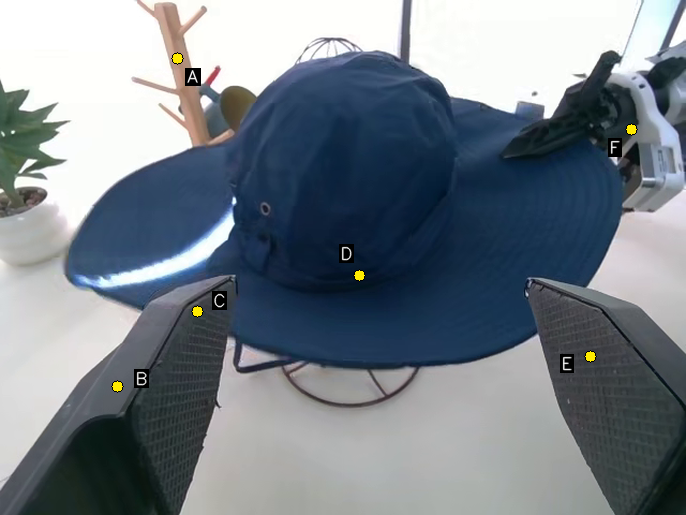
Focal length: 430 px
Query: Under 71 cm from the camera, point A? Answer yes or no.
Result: Yes
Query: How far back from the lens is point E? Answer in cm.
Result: The estimated depth of point E from the camera is 8.0 cm.
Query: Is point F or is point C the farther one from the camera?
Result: For point F versus point C, the deeper object is point F.
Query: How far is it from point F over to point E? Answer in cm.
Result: From point F to point E it is 30.7 cm.
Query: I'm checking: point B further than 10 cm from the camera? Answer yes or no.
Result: No
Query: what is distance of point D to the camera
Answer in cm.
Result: The range from the camera to point D is 23.4 cm.
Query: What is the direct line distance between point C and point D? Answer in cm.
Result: The straight-line distance between point C and point D is 15.8 cm.
